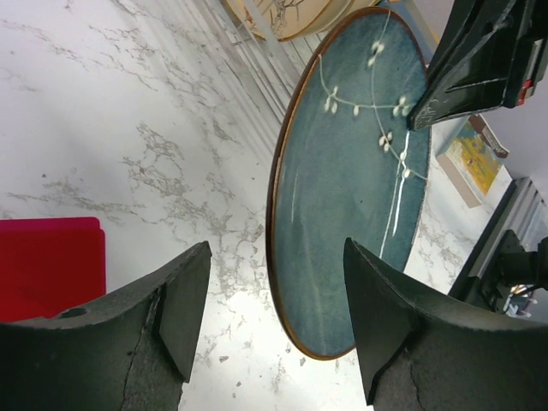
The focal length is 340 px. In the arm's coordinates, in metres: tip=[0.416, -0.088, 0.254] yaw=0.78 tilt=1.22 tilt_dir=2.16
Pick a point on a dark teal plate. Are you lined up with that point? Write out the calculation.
Dark teal plate: at (351, 197)
Going straight down, the gripper lands at: (275, 248)
Offset right in the picture: about 0.070 m
Offset up in the picture: about 0.043 m
Picture right, in the arm's axes = (cos(yaw), sin(yaw)) = (cos(0.78), sin(0.78)) = (0.711, 0.703)
Picture up, in the arm's axes = (-sin(yaw), cos(yaw)) = (-0.703, 0.711)
Move = offset right * picture right + offset up * picture up = 0.070 * (0.711, 0.703) + 0.043 * (-0.703, 0.711) = (0.020, 0.080) m
Target = tip + move = (0.416, -0.088) + (0.020, 0.080) = (0.436, -0.008) m
Distance to move = sqrt(0.020^2 + 0.080^2) = 0.082 m
Lined up (within 0.02 m)? 0.082 >= 0.02, so no
